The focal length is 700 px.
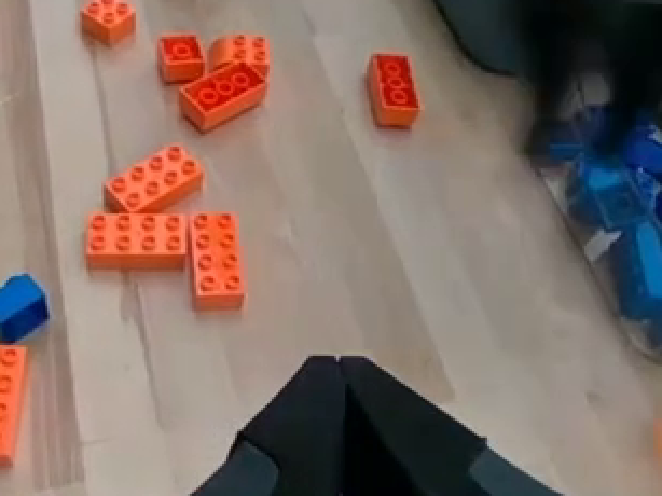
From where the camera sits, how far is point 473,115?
615 millimetres

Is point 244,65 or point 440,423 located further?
point 244,65

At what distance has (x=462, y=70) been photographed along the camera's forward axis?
645 millimetres

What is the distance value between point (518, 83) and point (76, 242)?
41.9 centimetres

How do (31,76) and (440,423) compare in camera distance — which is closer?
(440,423)

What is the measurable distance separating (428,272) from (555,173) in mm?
159

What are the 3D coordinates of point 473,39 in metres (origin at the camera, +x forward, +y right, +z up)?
(0.641, 0.126, 0.186)

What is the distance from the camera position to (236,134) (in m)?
0.54

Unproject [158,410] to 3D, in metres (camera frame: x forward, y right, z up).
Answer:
(0.407, -0.102, -0.096)

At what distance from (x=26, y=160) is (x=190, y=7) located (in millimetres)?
217

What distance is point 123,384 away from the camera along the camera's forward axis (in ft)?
1.35

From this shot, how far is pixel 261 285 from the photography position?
47.1 centimetres

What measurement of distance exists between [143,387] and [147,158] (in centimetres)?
17.7

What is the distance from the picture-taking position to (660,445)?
0.47 metres

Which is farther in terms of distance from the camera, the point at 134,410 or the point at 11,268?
the point at 11,268

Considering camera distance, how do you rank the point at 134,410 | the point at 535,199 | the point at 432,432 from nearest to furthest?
the point at 432,432, the point at 134,410, the point at 535,199

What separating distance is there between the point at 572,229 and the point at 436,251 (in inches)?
4.74

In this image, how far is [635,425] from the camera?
482 millimetres

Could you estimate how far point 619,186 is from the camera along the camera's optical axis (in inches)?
20.79

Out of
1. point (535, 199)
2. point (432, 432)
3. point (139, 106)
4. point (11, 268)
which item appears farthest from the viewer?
point (535, 199)

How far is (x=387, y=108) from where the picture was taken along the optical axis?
568 mm

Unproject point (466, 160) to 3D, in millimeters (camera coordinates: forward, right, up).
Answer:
(582, 109, 71)

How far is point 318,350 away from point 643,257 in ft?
0.80
